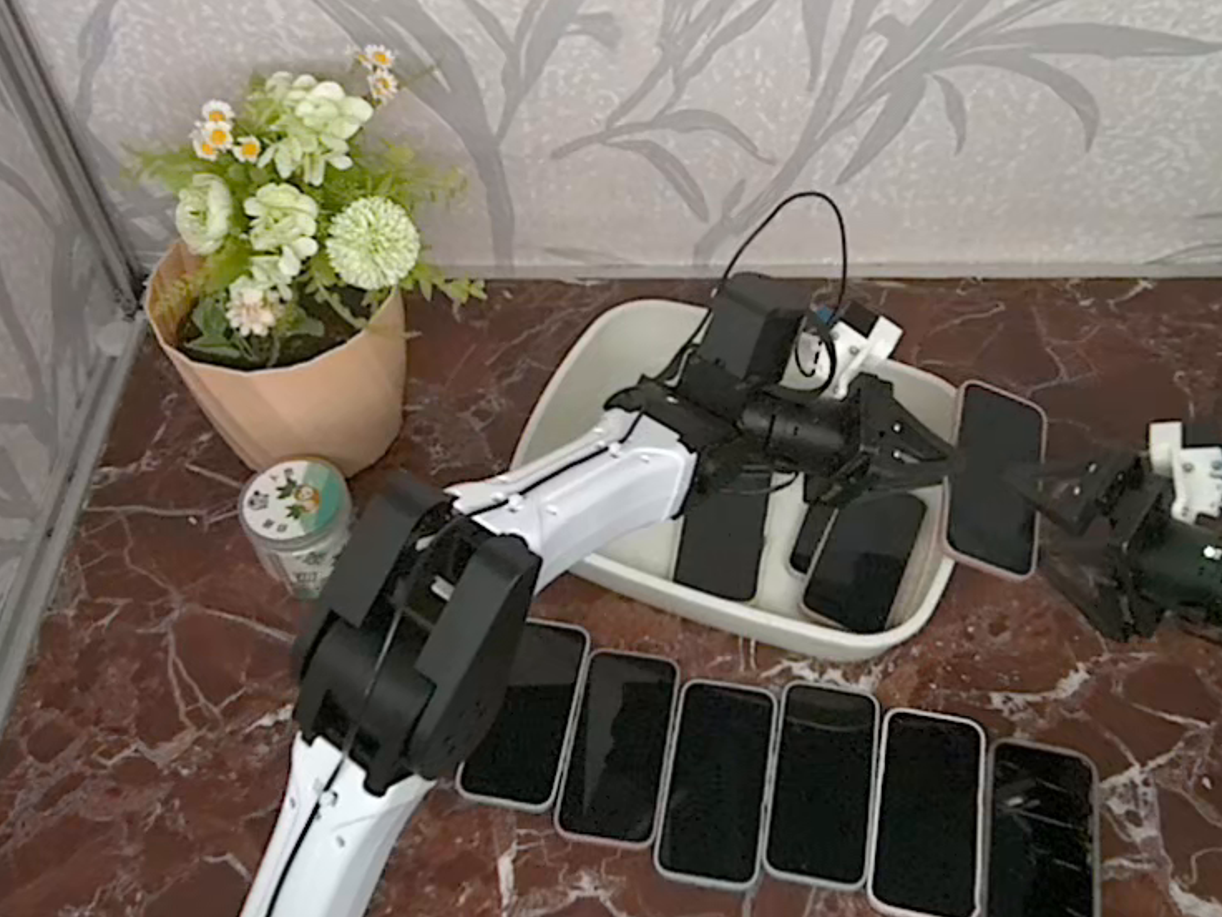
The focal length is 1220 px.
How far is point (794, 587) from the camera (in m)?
0.997
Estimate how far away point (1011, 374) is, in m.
1.158
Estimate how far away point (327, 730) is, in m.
0.620
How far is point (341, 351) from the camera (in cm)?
93.4
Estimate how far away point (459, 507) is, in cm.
61.9
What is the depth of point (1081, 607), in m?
0.845
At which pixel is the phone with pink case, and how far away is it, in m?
(618, 746), 0.572 m
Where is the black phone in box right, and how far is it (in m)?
(859, 572), 1.163 m
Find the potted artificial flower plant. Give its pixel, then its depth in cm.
(279, 308), 94.9 cm
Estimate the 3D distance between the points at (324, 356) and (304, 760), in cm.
38.7
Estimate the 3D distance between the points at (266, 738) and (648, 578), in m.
0.313
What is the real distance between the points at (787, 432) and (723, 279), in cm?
11.8
